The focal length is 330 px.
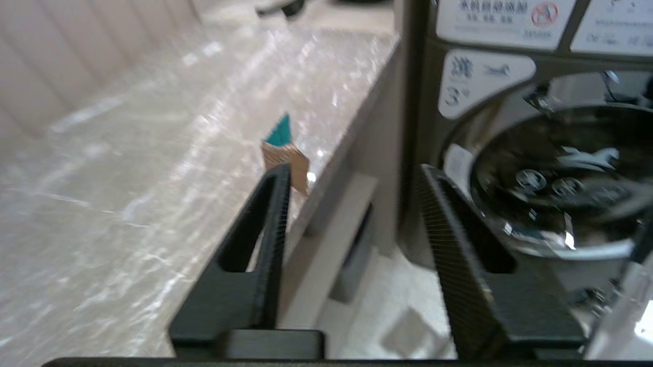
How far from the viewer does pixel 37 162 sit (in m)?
0.56

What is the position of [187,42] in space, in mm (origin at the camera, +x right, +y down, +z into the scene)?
(-335, -349, 797)

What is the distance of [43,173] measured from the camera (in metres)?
0.54

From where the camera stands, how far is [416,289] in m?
1.22

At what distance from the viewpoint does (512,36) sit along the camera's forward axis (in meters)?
0.55

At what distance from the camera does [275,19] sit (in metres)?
0.81

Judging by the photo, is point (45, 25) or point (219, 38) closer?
point (45, 25)

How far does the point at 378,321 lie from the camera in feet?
3.81

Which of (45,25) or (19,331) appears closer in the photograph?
(19,331)

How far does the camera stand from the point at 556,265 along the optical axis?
2.963 ft

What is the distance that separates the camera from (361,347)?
1.11m

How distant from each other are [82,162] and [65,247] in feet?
0.58

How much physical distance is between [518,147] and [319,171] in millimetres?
501

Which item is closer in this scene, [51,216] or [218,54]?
[51,216]

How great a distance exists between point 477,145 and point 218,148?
559 mm

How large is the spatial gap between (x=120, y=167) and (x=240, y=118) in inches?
7.90

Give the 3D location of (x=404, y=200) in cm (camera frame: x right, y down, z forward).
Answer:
(25.2, 4.6, 107.1)
